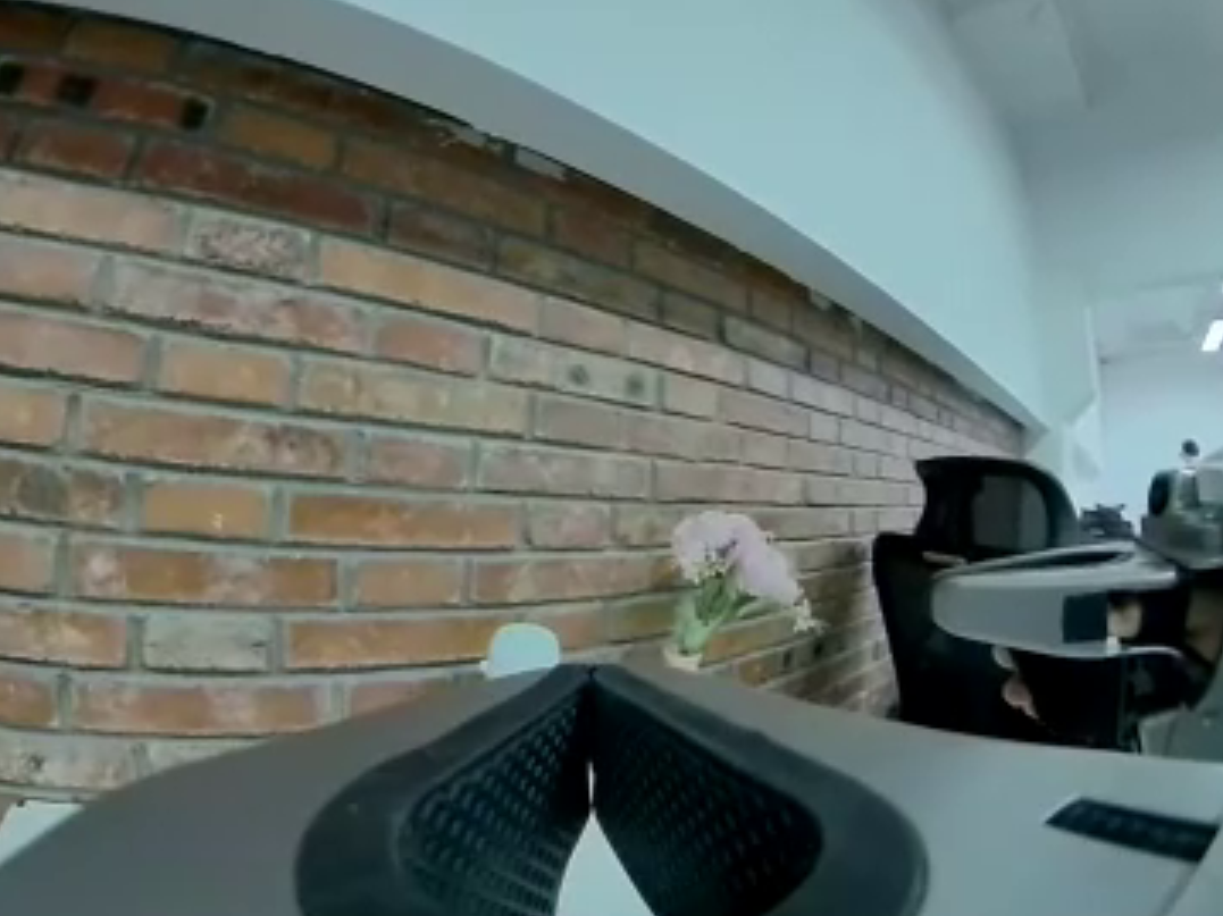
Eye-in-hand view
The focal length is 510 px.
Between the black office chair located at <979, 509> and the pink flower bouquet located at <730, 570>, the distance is 18.9 inches.
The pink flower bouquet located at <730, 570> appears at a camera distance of 21.1 inches.
